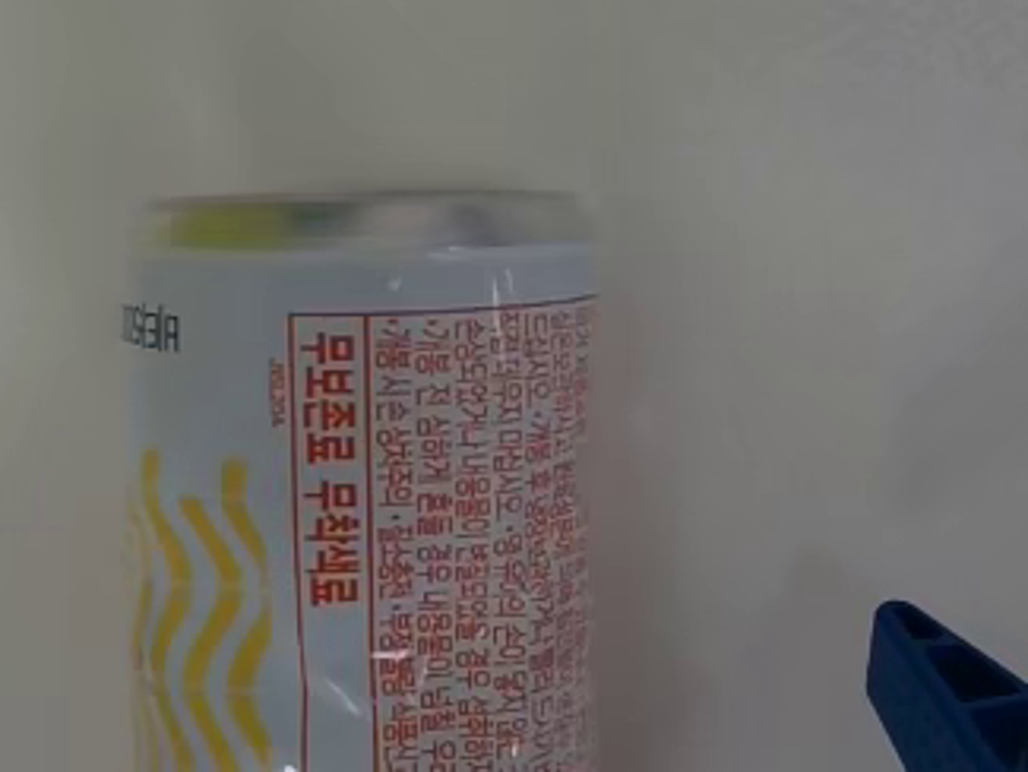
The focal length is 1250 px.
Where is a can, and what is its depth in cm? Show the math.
Position in the image: (371, 767)
Edge pixels: (137, 749), (590, 745)
Size in pixels = sqrt((590 - 137)^2 + (749 - 745)^2) = 453 px
Actual size: about 4.7 cm
Distance from the camera = focal length * actual size / size in pixels = 1250 * 4.7 / 453 = 13.0 cm
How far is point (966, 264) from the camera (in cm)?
14.7
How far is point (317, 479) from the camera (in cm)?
11.5
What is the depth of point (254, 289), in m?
0.114
